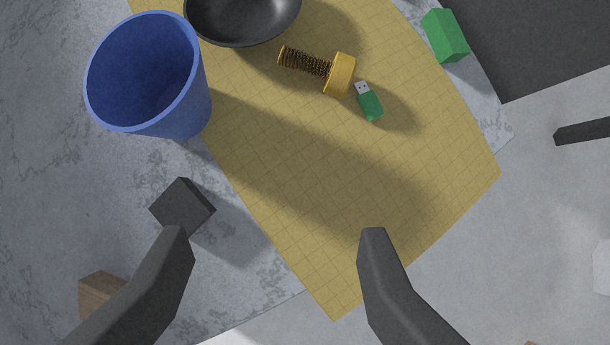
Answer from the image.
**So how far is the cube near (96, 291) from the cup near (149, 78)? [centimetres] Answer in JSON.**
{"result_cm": 18.3}

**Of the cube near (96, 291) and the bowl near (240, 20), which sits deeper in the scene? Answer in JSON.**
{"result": "bowl"}

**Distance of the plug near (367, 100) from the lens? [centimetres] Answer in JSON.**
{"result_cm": 23.2}

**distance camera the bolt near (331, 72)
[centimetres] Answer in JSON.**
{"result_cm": 20.2}

